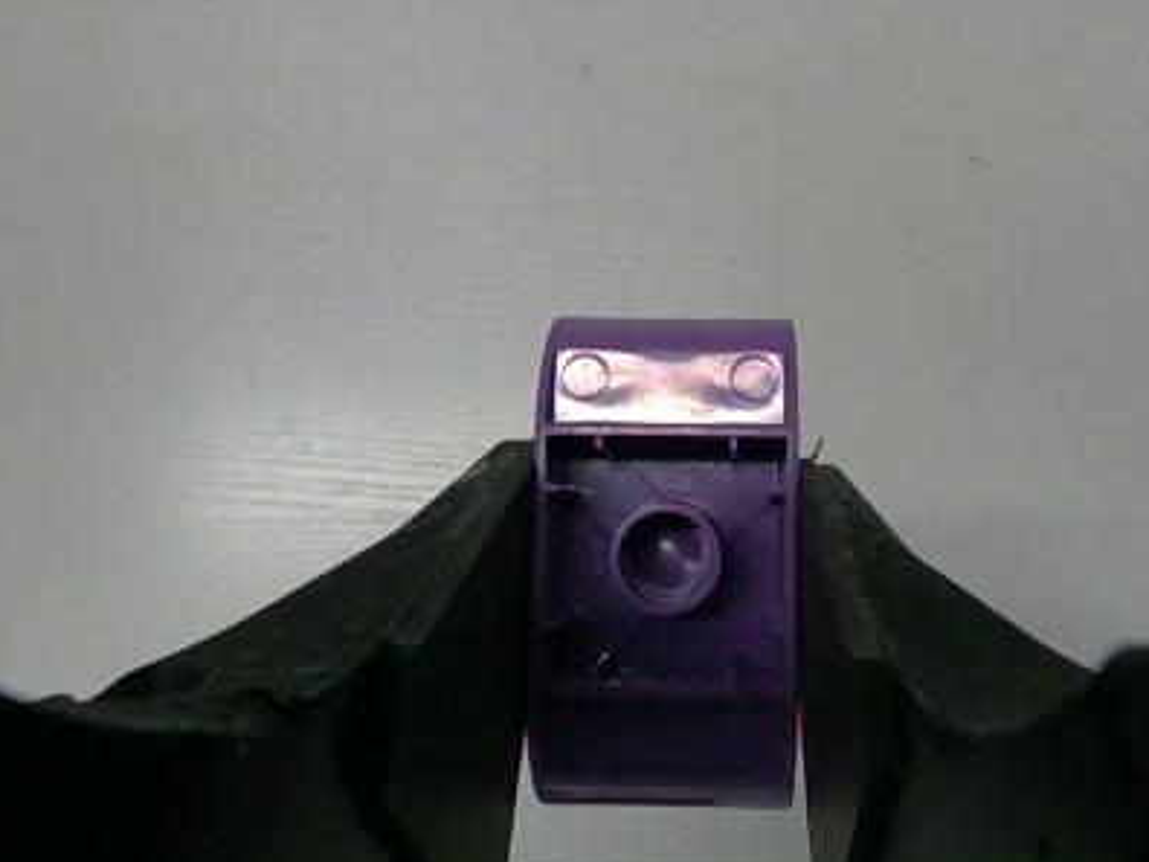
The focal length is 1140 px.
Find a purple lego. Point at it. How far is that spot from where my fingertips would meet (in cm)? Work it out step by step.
Where the fingertips would meet: pixel (667, 480), depth ≈ 14.9 cm
Purple lego: pixel (665, 436), depth ≈ 13.6 cm
Forward = object depth - fingertip depth = 13.6 - 14.9 = -1.3 cm
Right of the fingertips ≈ 0.0 cm
Down from the fingertips ≈ -0.7 cm
Distance = sqrt(forward^2 + right^2 + down^2) = sqrt((-1.3)^2 + 0.0^2 + (-0.7)^2) = 1.5 cm
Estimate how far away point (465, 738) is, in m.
0.100
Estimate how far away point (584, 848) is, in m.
0.359
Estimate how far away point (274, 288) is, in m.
0.390
